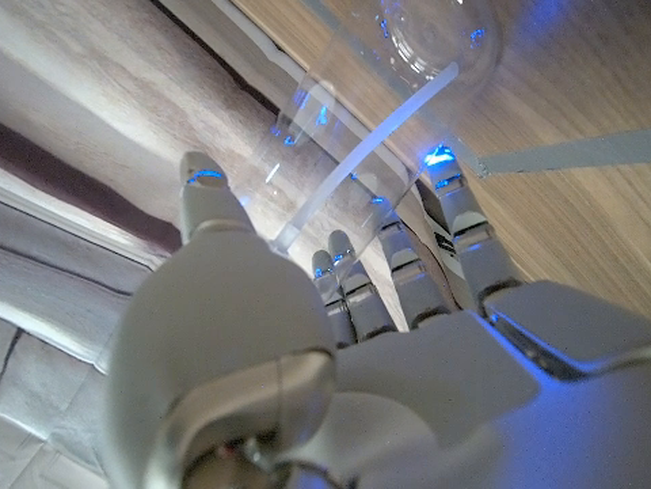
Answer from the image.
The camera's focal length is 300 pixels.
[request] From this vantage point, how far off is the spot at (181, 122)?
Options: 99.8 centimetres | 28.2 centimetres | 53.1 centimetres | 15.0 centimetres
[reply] 28.2 centimetres
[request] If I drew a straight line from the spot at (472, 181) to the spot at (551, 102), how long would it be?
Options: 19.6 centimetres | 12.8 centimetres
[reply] 12.8 centimetres
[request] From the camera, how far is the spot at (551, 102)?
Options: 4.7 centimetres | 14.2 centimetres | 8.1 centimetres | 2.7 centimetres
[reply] 14.2 centimetres
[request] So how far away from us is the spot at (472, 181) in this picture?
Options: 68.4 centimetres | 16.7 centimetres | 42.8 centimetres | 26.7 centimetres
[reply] 26.7 centimetres
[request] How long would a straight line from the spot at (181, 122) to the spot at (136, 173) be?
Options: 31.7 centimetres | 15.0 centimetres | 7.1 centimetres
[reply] 7.1 centimetres
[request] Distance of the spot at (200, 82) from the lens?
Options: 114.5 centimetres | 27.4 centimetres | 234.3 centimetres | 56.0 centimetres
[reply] 27.4 centimetres
